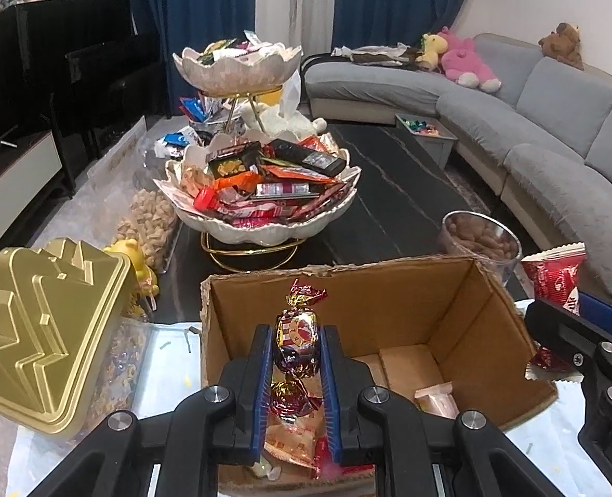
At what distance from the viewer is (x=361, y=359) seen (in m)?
0.330

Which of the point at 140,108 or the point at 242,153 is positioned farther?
the point at 140,108

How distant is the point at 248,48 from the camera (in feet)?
1.461

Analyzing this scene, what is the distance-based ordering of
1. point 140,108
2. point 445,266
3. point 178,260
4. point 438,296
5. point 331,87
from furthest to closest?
point 140,108
point 331,87
point 178,260
point 438,296
point 445,266

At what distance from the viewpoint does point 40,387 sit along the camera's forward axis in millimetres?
165

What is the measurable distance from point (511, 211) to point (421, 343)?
105.8 cm

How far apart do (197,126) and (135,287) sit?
1.749 feet

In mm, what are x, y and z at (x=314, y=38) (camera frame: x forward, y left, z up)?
(2046, -77, 1587)

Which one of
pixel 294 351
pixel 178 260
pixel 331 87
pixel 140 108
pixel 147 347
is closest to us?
pixel 294 351

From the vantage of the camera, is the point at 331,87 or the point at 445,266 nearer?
the point at 445,266

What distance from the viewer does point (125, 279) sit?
286mm

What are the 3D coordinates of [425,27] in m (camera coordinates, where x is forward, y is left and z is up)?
(1.962, -0.958, 1.752)

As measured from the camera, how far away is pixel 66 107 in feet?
3.816

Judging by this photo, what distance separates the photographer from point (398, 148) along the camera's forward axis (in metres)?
0.802

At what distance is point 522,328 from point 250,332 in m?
0.226

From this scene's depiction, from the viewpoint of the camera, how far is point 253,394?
3.15 inches

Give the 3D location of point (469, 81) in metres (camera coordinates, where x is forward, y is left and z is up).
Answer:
(1.670, -1.064, 1.082)

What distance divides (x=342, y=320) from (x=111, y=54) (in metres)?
1.897

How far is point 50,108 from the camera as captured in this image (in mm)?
1053

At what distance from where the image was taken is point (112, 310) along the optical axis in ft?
0.841

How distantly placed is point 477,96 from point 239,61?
172.3 centimetres

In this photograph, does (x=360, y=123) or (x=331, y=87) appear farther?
(x=360, y=123)

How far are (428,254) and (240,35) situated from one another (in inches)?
85.87
